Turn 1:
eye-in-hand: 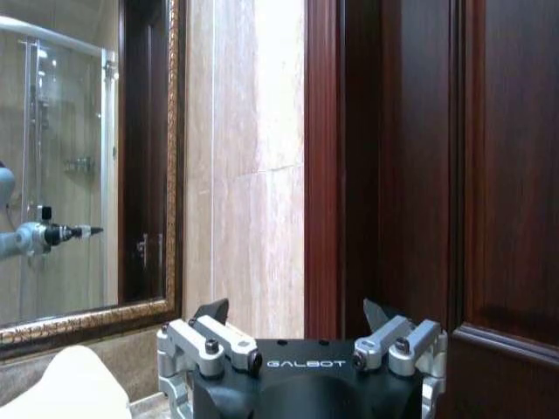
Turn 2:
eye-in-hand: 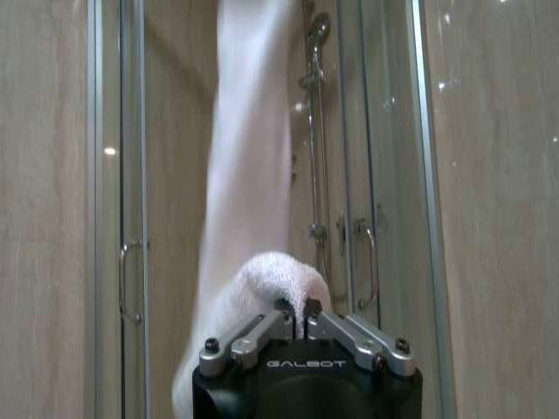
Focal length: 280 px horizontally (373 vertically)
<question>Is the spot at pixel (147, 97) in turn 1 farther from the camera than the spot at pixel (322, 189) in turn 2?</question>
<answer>yes</answer>
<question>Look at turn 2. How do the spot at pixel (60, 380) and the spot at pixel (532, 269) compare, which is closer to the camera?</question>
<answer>the spot at pixel (532, 269)</answer>
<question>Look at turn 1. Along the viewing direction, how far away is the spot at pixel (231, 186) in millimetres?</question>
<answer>699 millimetres</answer>
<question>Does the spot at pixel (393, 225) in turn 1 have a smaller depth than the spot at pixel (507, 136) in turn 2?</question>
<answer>yes</answer>
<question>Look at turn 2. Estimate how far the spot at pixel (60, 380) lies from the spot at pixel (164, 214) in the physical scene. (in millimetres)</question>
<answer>538 millimetres</answer>
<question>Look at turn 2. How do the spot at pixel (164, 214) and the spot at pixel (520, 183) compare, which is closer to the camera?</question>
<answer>the spot at pixel (520, 183)</answer>
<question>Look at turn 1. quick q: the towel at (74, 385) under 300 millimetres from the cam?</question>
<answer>no</answer>
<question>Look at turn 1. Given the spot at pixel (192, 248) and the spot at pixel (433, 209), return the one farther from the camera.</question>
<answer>the spot at pixel (192, 248)</answer>
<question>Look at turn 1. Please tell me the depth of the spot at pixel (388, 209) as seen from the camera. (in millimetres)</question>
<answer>477 millimetres</answer>
